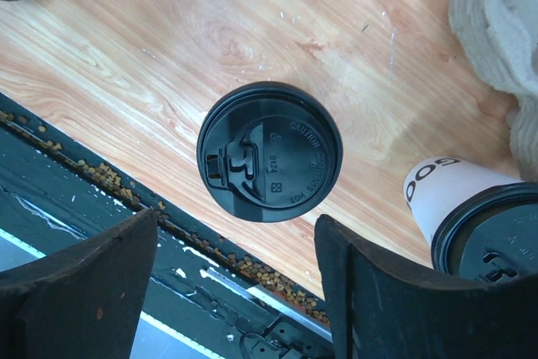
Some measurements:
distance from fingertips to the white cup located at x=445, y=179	18.6 cm
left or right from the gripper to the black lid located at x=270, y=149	Right
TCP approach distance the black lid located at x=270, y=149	5.0 cm
